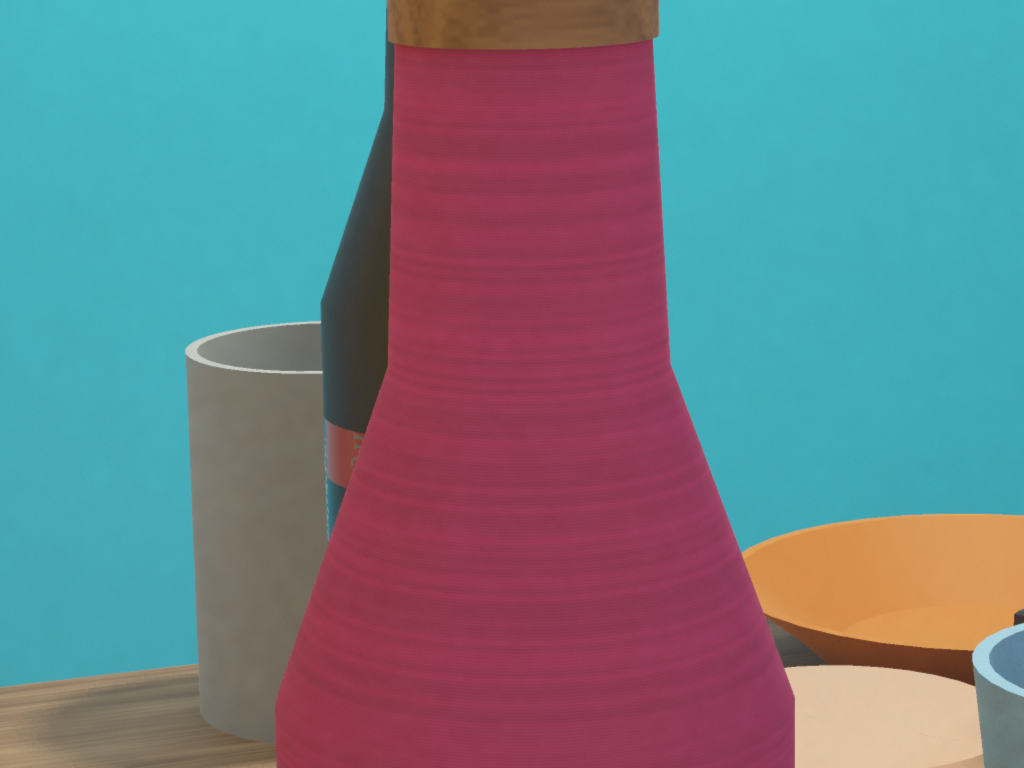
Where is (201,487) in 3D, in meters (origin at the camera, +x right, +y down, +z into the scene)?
(-0.080, 0.027, 0.762)

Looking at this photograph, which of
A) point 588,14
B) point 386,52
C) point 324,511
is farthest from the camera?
point 324,511

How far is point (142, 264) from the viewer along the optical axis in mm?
1136

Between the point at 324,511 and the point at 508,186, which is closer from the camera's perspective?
the point at 508,186

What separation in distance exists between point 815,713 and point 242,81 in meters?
0.54

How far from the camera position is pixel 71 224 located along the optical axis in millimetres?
1124

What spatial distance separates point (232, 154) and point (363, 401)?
1.865ft

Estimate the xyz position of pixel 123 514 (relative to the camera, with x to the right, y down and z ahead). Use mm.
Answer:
(-151, 51, 1152)

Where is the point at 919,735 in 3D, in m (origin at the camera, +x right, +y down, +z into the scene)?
(0.089, 0.077, 0.647)

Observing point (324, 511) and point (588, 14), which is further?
point (324, 511)

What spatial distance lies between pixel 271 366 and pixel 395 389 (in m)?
0.48

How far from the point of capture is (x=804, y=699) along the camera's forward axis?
2.209ft

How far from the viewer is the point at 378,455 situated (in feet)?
1.07

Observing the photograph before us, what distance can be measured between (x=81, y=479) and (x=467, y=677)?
84.4 centimetres

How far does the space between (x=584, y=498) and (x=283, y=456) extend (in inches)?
16.89

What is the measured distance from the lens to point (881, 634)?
0.83 meters

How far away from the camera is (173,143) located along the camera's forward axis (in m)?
1.13

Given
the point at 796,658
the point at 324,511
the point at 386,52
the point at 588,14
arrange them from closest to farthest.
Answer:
the point at 588,14 < the point at 386,52 < the point at 324,511 < the point at 796,658

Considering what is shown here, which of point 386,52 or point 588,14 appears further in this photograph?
point 386,52

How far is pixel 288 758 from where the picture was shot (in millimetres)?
332

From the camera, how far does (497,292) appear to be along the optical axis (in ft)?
1.04

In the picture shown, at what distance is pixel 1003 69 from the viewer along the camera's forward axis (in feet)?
4.09

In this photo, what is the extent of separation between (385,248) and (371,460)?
0.25 metres
